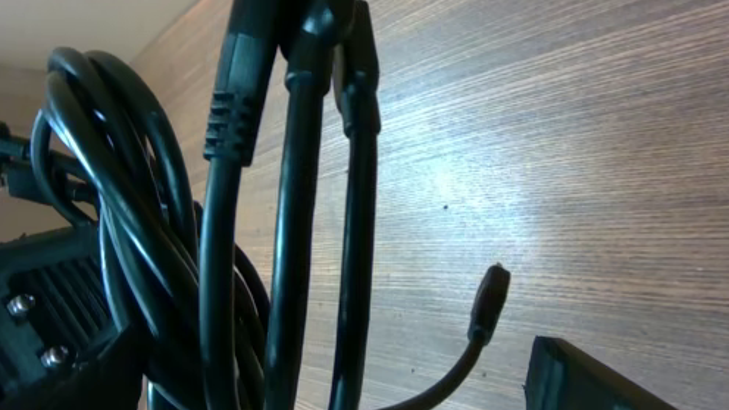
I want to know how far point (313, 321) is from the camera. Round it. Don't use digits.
forty-seven centimetres

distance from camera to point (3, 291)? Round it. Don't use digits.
fifteen centimetres

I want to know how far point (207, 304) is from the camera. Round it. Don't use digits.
nine centimetres

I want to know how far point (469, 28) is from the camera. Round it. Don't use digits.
thirty-four centimetres

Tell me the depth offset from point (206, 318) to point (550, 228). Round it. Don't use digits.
twenty-one centimetres

